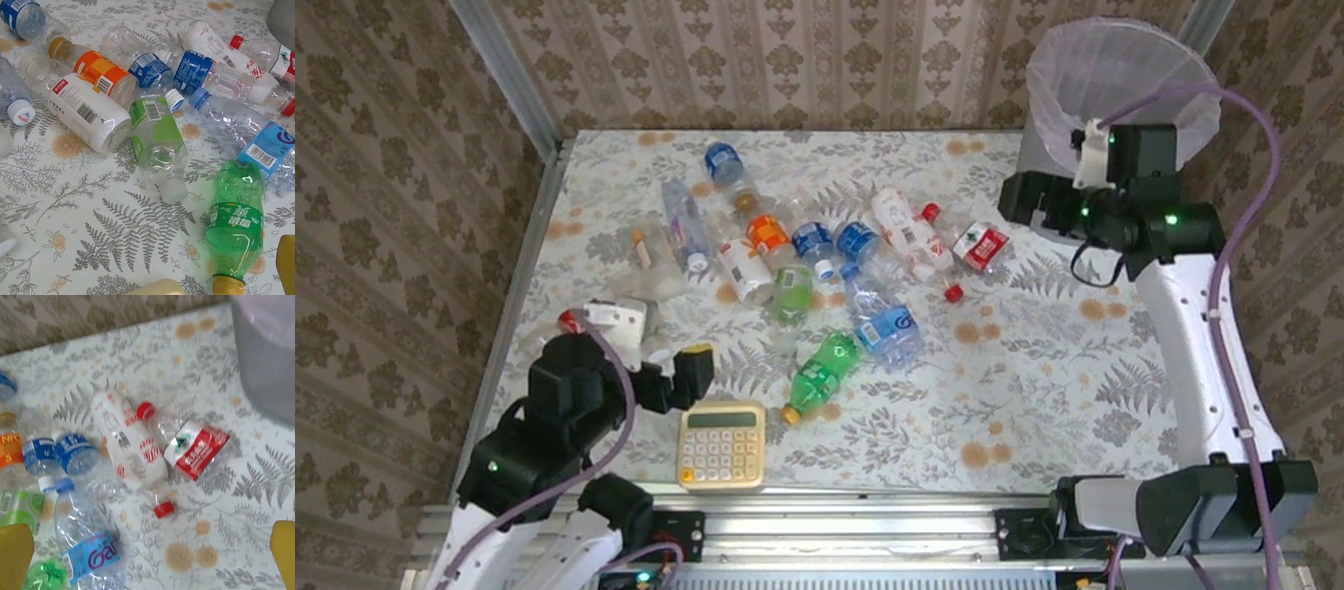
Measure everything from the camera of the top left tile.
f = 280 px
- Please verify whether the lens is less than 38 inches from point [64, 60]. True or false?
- True
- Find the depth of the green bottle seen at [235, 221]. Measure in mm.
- 300 millimetres
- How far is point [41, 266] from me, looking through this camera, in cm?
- 29 centimetres
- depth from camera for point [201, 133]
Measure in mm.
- 442 millimetres
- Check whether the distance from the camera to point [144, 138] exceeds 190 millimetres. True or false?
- True
